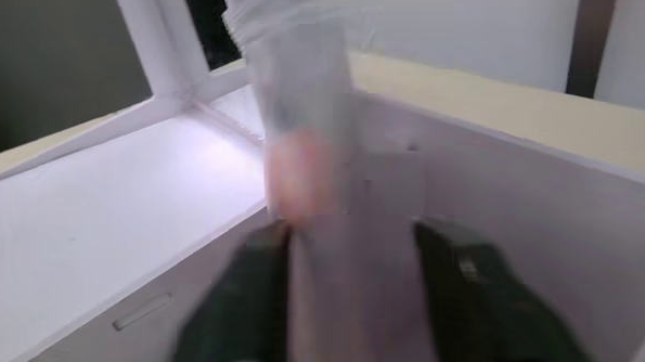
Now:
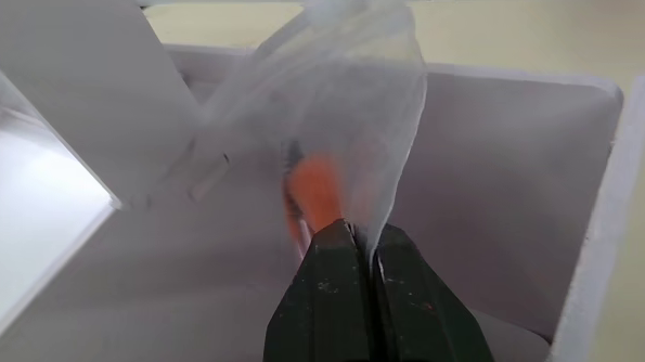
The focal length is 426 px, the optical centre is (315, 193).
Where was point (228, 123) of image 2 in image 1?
[373, 153]
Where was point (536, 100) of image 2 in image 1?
[635, 198]
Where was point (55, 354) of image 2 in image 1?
[208, 281]
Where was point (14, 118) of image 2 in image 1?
[200, 110]
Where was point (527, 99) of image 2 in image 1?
[627, 195]
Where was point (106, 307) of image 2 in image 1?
hidden
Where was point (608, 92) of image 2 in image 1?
out of view
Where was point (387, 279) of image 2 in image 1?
on the gripper
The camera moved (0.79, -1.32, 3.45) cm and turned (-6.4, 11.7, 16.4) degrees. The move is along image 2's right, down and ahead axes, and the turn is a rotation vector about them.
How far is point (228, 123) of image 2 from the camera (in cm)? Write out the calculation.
Match in image 1: (373, 153)
Lens distortion: small
Without the rotation = (373, 153) rotated by (6.4, -11.7, -16.4) degrees = (266, 102)
Shift in x = 266 - 228 = 38 px
Pixels from centre = 266 - 315 = -49 px
Depth = (focal length * move right - pixels from centre * move ahead) / shift = (426 * 0.79 - (-49) * 3.45) / 38 = (336.54 - (-169.05)) / 38 = 505.59 / 38 = 13.3 cm
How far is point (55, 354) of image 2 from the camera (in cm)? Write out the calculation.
Match in image 1: (208, 281)
Lens distortion: small
Without the rotation = (208, 281) rotated by (6.4, -11.7, -16.4) degrees = (139, 278)
Shift in x = 139 - 55 = 84 px
Pixels from centre = 139 - 315 = -176 px
Depth = (focal length * move right - pixels from centre * move ahead) / shift = (426 * 0.79 - (-176) * 3.45) / 84 = (336.54 - (-607.2)) / 84 = 943.74 / 84 = 11.2 cm
